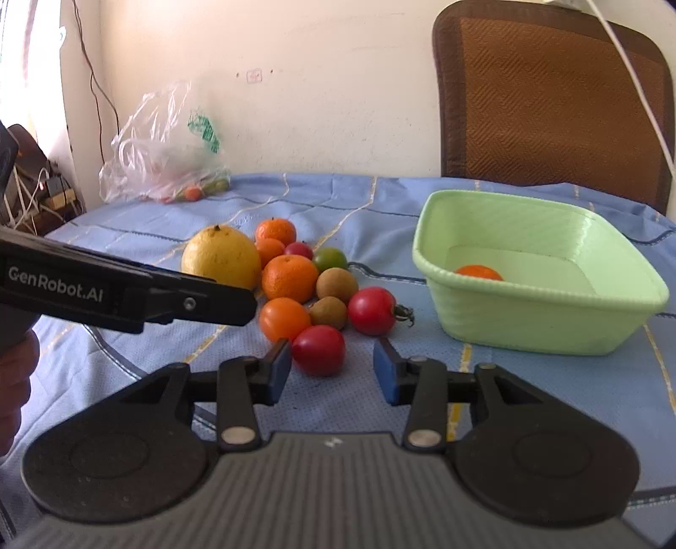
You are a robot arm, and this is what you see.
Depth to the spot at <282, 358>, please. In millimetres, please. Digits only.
114
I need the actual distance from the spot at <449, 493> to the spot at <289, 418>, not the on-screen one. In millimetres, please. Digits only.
119
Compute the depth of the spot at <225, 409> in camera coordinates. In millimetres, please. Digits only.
66
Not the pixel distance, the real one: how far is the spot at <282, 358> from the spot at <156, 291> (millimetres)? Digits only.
52
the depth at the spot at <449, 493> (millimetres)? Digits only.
39
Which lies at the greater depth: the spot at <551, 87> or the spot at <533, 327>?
spot at <551, 87>
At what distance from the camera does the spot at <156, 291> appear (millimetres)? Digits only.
92
